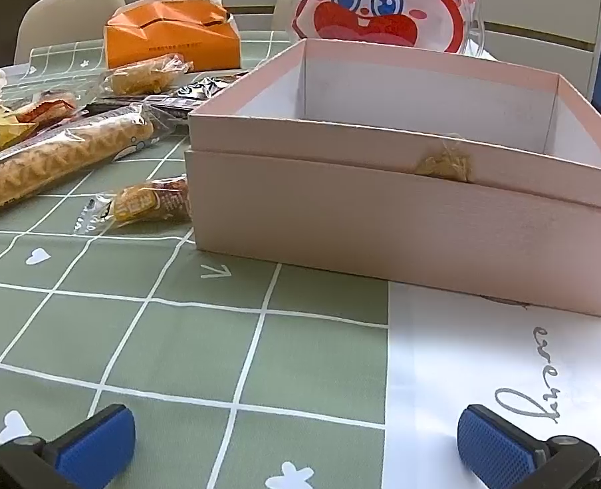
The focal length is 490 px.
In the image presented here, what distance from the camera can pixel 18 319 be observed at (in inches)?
6.94

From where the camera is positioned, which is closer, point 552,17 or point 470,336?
point 470,336

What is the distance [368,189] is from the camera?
0.172 m

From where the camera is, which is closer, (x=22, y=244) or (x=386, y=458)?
(x=386, y=458)

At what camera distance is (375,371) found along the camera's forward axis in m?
0.154

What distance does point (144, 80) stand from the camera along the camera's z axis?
374 mm

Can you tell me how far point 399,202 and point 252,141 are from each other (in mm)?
55

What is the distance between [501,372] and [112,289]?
0.496 ft

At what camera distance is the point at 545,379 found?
0.479 ft

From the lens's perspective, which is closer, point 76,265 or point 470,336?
point 470,336

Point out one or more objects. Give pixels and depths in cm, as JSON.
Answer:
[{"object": "open pink box", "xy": [415, 177], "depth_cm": 16.5}, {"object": "small wrapped snack", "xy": [146, 201], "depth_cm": 22.7}]

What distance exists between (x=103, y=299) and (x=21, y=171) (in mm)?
120

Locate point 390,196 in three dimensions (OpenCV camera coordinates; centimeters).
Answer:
(3.1, -1.7, 17.2)

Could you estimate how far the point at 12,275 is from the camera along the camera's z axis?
20.3cm

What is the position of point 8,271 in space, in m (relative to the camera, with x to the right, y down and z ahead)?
(-0.138, 0.009, 0.206)

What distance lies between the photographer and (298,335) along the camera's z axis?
0.169 metres

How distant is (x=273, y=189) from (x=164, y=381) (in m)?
0.078

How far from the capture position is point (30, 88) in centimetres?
56.6
